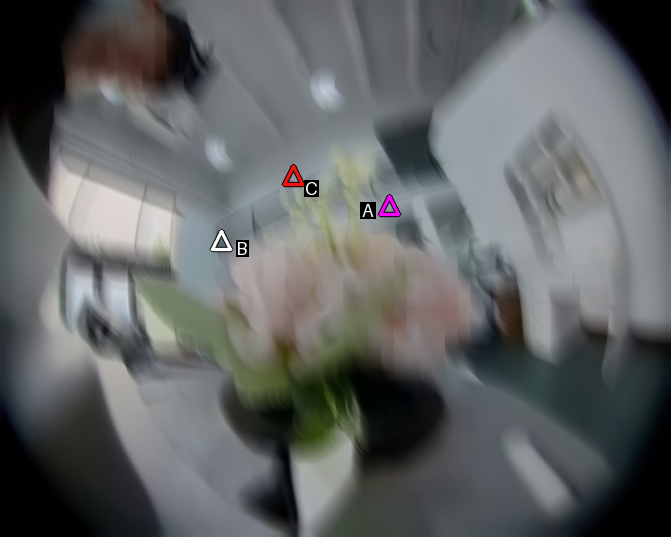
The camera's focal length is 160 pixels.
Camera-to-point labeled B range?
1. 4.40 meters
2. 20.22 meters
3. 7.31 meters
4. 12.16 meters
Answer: 1. 4.40 meters
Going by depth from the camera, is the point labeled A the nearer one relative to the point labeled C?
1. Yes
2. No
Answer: 1. Yes
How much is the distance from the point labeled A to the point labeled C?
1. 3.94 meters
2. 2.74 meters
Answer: 2. 2.74 meters
